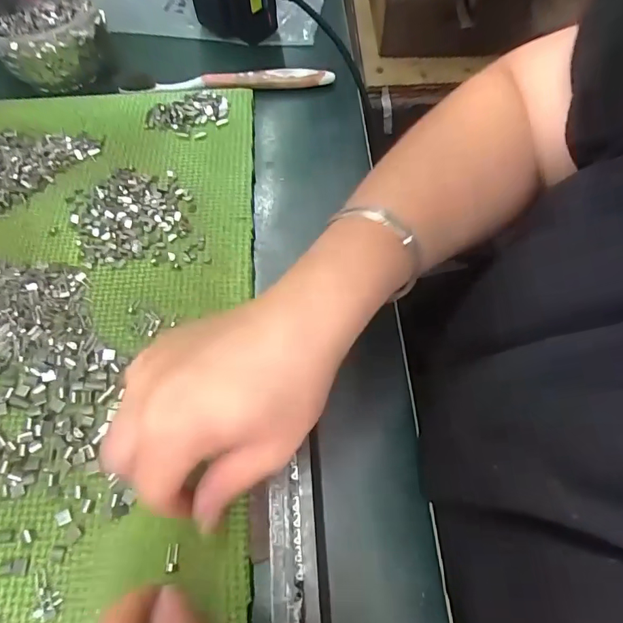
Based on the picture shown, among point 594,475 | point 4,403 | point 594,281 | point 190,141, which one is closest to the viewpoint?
point 594,475

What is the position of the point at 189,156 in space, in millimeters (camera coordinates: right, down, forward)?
(-94, -120, 345)

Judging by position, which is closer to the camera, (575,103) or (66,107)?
(575,103)

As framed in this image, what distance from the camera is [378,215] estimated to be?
0.706ft

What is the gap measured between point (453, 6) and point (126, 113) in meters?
0.300

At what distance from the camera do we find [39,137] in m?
0.364

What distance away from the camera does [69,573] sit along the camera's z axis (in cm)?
21.6

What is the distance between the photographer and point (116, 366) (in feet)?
0.861

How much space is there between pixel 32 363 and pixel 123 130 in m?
0.205

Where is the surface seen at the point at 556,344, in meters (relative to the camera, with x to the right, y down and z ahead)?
(0.088, 0.012, 0.161)

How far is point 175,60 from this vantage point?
1.444 ft

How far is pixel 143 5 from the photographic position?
461 millimetres

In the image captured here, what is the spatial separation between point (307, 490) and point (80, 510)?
11.8 centimetres

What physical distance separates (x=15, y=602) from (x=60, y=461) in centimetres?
6.4

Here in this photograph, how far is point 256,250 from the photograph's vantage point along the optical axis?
1.036ft

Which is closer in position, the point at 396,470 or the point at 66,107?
the point at 396,470

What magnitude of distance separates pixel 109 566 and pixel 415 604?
0.151m

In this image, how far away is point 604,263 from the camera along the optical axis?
166 millimetres

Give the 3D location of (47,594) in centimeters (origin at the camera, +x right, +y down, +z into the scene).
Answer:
(-12.5, 13.4, 21.1)

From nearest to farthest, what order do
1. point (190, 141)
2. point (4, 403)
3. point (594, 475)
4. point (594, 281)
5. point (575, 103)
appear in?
point (594, 475) → point (594, 281) → point (575, 103) → point (4, 403) → point (190, 141)

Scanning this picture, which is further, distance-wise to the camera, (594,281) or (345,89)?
(345,89)

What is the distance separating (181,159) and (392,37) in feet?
0.751

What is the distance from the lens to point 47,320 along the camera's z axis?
27.9 centimetres
